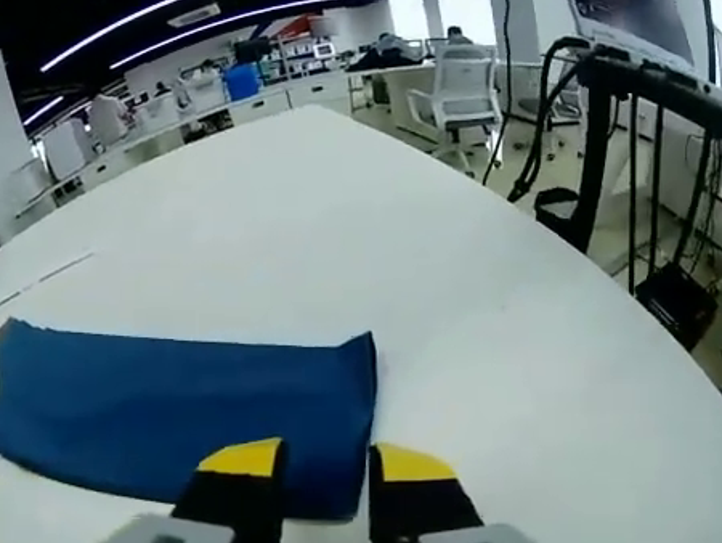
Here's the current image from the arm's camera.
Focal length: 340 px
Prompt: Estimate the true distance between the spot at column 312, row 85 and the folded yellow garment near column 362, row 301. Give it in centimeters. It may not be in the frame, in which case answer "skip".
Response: skip

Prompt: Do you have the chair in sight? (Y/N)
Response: Y

